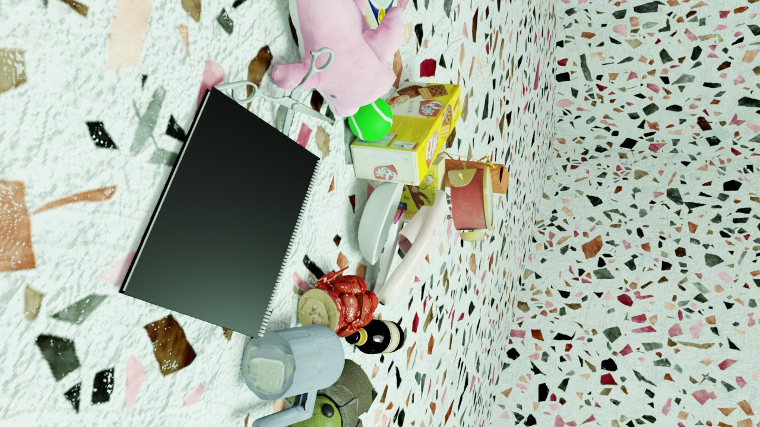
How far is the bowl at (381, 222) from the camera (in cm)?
87.6
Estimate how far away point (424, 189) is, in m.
0.984
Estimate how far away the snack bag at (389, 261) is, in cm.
94.8
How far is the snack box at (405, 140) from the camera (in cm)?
89.1
